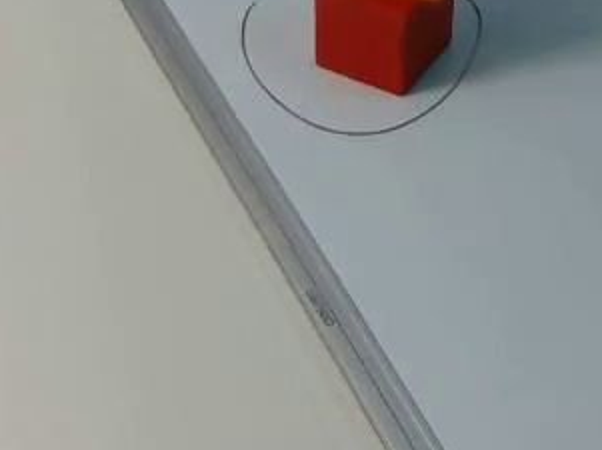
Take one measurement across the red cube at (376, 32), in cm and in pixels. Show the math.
Real span ≈ 6.8 cm
Edge pixels: (317, 22), (447, 45)
Span in the image = √((447 - 317)² + (45 - 22)²) = 132 px
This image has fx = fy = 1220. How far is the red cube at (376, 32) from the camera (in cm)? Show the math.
Depth = focal length × real span / span in the image = 1220 × 6.8 / 132 = 62.8 cm
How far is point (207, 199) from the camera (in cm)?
55.8
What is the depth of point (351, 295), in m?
0.514
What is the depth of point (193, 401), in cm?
48.2
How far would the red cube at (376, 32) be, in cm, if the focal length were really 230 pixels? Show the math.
Depth = focal length × real span / span in the image = 230 × 6.8 / 132 = 11.8 cm
